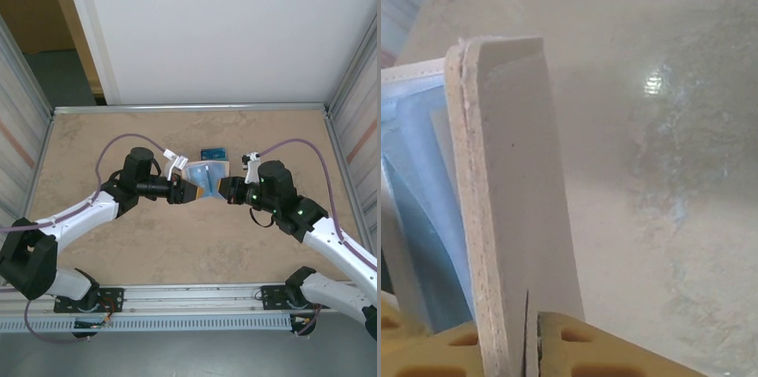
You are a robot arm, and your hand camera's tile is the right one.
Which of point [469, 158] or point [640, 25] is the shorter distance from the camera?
Point [469, 158] and point [640, 25] differ in depth, and the closer of them is point [469, 158].
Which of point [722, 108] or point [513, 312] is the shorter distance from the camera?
Point [722, 108] and point [513, 312] differ in depth, and the closer of them is point [513, 312].
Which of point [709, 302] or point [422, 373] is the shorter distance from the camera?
Point [709, 302] and point [422, 373] differ in depth, and the closer of them is point [422, 373].
